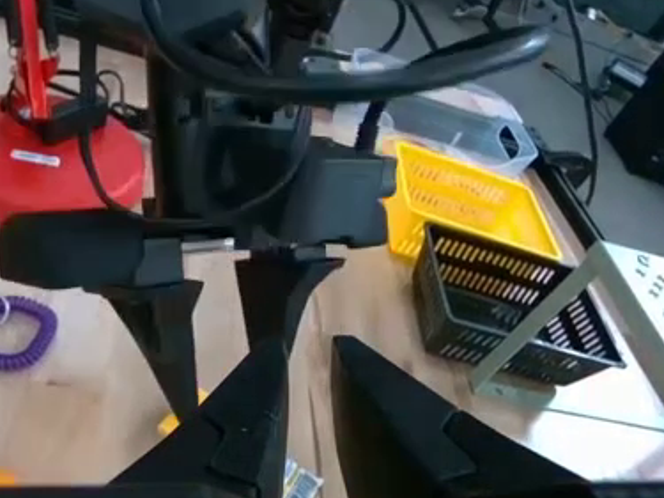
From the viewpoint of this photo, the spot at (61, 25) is 58 cm away.
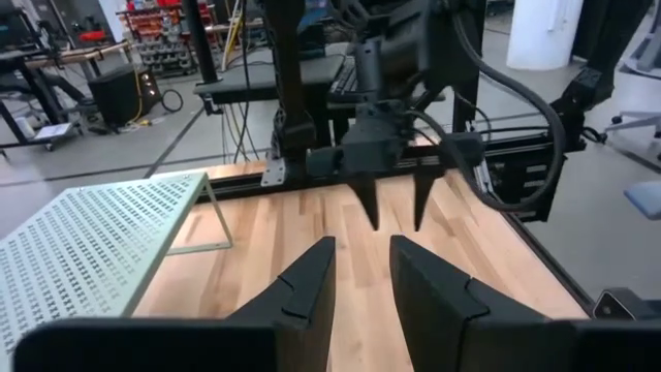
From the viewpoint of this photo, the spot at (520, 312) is 6 cm away.
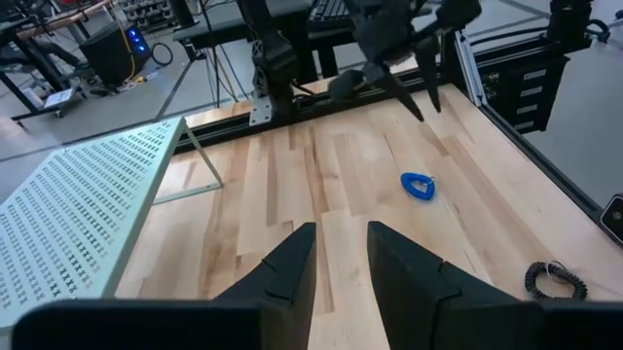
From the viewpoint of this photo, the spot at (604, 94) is 182 cm away.
